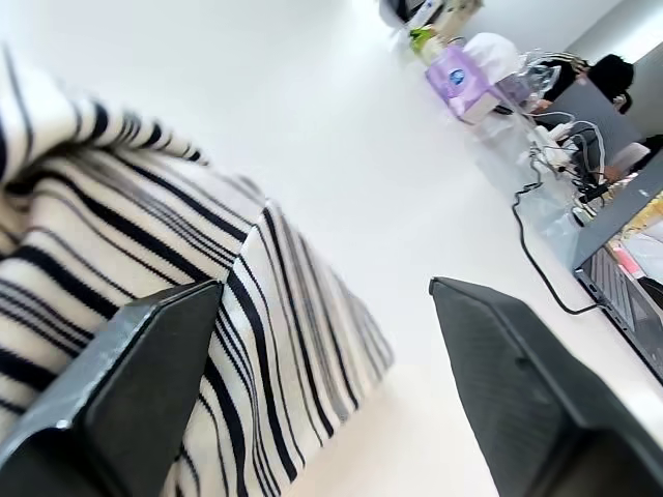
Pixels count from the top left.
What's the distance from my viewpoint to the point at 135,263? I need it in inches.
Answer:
Approximately 4 in.
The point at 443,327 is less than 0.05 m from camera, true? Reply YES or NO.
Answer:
NO
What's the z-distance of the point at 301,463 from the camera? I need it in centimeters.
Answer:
Depth: 11 cm.
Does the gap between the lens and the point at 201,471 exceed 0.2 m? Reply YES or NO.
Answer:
NO
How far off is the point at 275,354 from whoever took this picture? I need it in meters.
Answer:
It's 0.11 m away.
